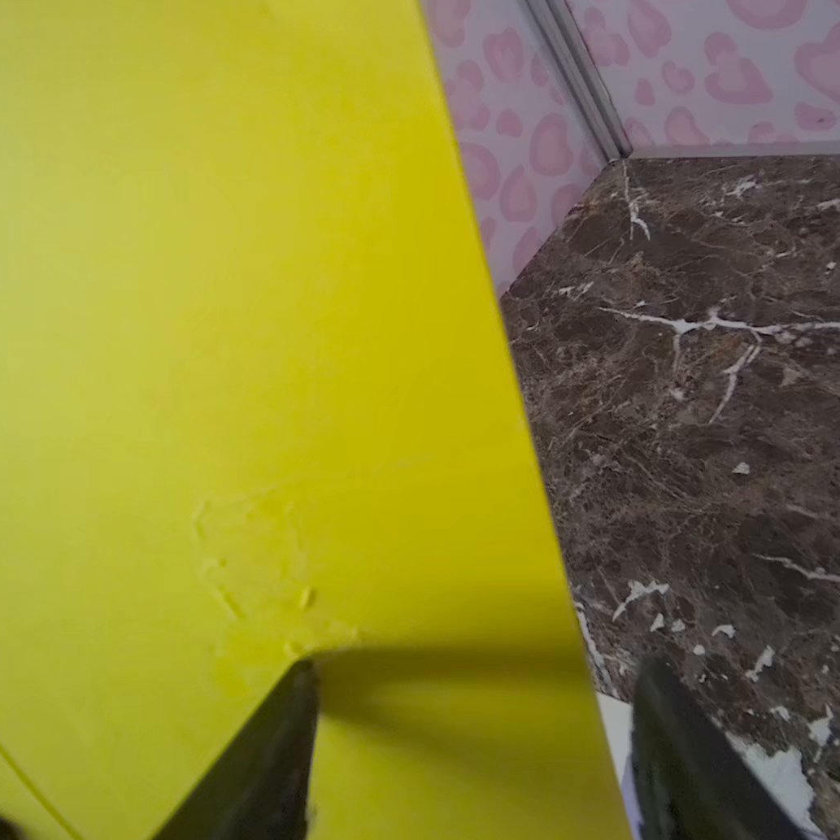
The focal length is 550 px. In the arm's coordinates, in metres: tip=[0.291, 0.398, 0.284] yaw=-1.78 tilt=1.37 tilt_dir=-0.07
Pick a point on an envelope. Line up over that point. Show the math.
Envelope: pixel (76, 270)
Going straight down, the gripper lands at: (474, 690)
Gap right in the picture ≈ -0.001 m
Gap up in the picture ≈ 0.018 m
Picture right, in the arm's axes = (cos(yaw), sin(yaw)) = (cos(-1.78), sin(-1.78)) = (-0.208, -0.978)
Picture up, in the arm's axes = (-sin(yaw), cos(yaw)) = (0.978, -0.208)
Move = gap right × picture right + gap up × picture up = -0.001 × (-0.208, -0.978) + 0.018 × (0.978, -0.208) = (0.018, -0.003) m
New position = tip + move = (0.291, 0.398) + (0.018, -0.003) = (0.309, 0.395) m
Length of the move = √(0.018² + (-0.003)²) = 0.018 m
Lined up before moving (within 0.02 m)? 0.018 < 0.02, so yes
